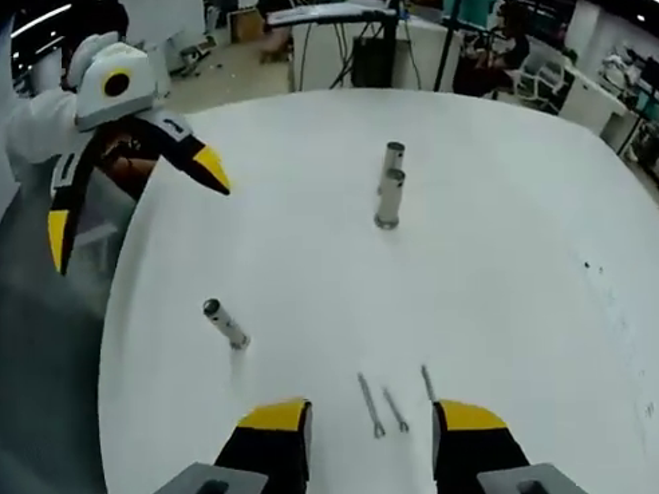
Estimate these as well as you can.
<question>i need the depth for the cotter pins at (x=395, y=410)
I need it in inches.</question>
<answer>about 7.1 inches</answer>
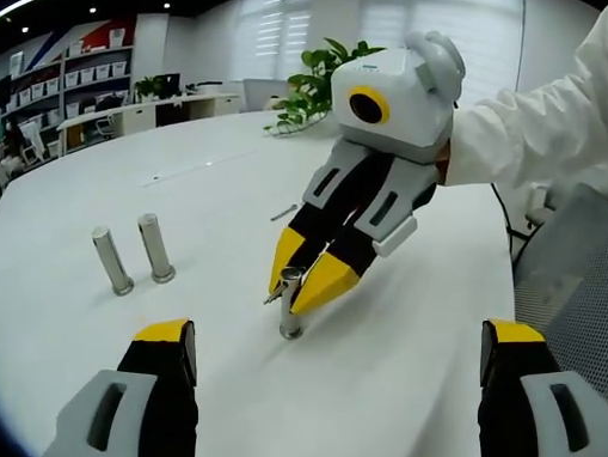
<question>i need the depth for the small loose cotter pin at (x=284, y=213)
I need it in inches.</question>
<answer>about 13.6 inches</answer>
